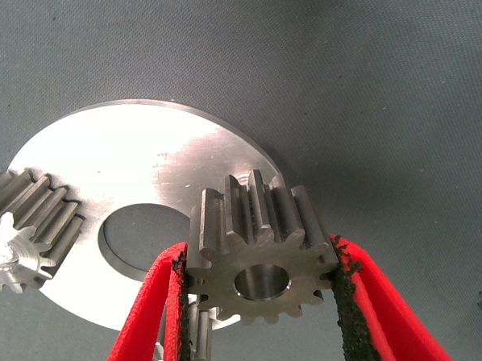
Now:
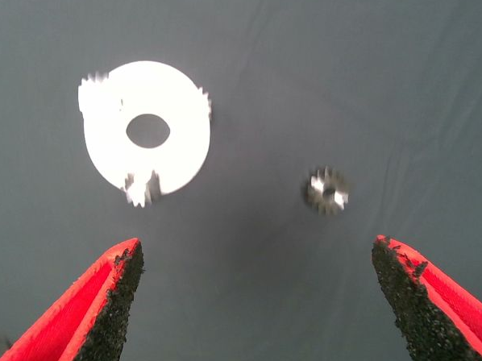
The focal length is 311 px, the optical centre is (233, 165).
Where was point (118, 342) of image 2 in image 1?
on the gripper
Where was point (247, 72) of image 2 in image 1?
[379, 59]
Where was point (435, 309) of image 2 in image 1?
on the gripper
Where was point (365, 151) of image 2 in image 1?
out of view
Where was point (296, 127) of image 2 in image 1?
out of view
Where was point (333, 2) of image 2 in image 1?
out of view
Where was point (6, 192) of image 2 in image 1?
out of view
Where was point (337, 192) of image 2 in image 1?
out of view
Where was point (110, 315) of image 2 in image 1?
on the gripper
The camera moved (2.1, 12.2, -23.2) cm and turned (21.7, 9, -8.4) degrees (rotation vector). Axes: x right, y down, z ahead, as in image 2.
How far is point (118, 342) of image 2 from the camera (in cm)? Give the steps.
Match in image 1: it moves with the camera, so can't triangulate
Depth by eye ≈ 7.7 cm
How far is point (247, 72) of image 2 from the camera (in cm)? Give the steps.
Match in image 1: (379, 59)
Lens distortion: small
Corrected for the turn = (379, 59) rotated by (-21.7, -9, 8.4) degrees = (322, 200)
Shift in y = 200 - 72 = 128 px
Pixels from centre = 200 - 165 = 35 px
Depth = (focal length · move down - pixels from centre · move ahead) / shift = (311 · 12.2 - 35 · (-23.2)) / 128 = (3794.2 - (-812)) / 128 = 4606.2 / 128 = 36.0 cm
